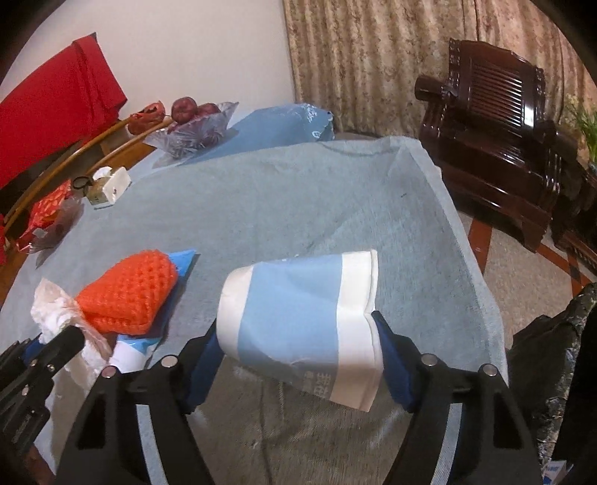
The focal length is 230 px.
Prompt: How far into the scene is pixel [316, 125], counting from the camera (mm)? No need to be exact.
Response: 723 millimeters

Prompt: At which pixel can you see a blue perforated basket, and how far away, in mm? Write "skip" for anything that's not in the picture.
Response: skip

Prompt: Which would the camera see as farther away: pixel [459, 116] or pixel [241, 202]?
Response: Pixel [459, 116]

